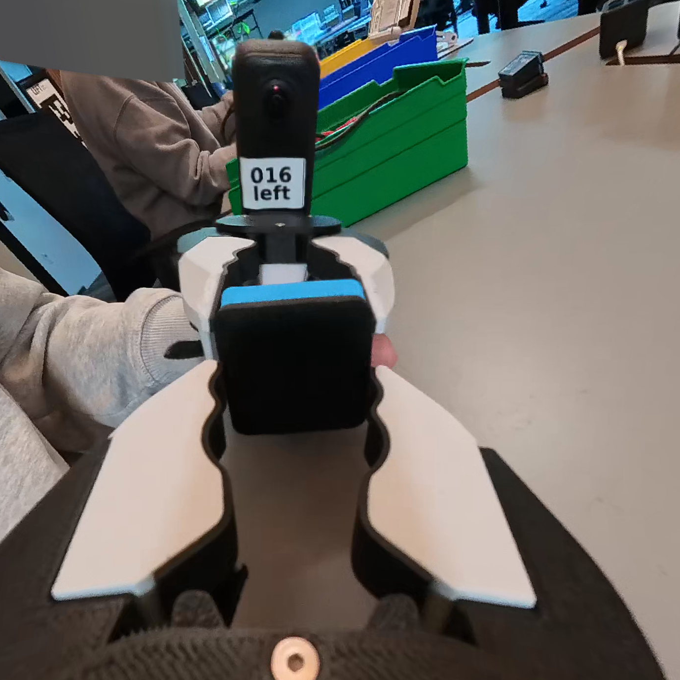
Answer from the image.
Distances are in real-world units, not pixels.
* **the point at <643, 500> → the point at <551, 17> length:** 541 cm
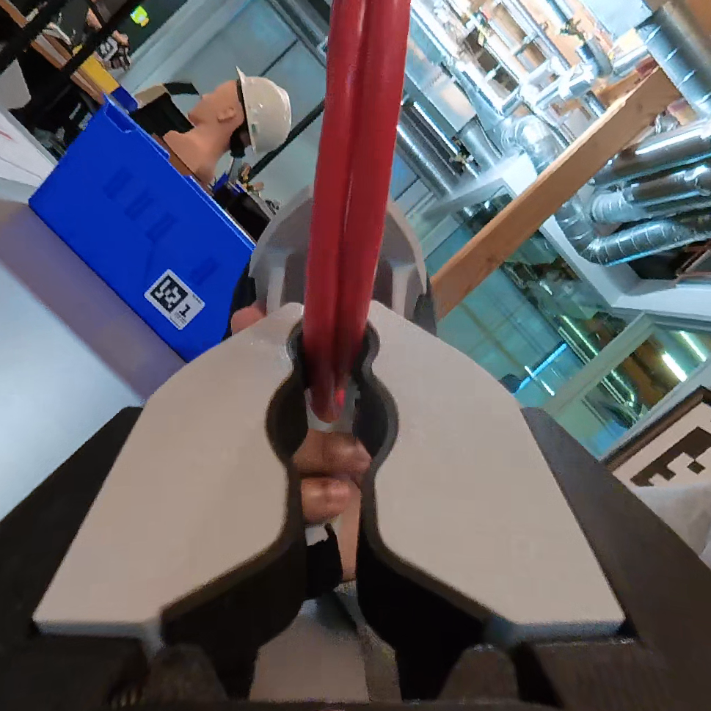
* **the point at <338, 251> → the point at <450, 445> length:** 4 cm
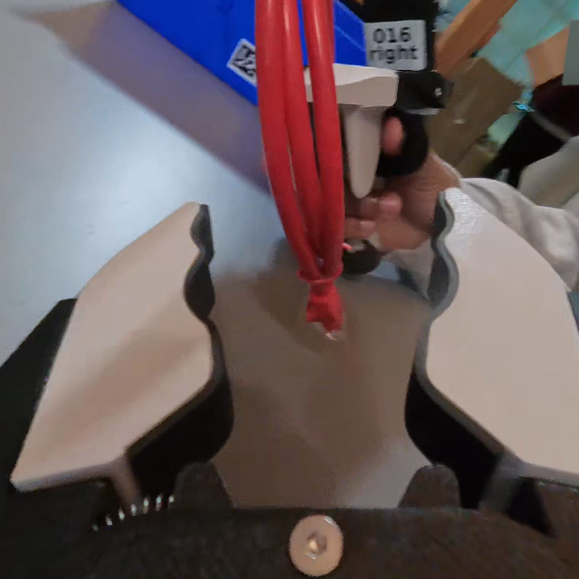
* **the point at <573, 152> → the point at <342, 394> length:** 390 cm
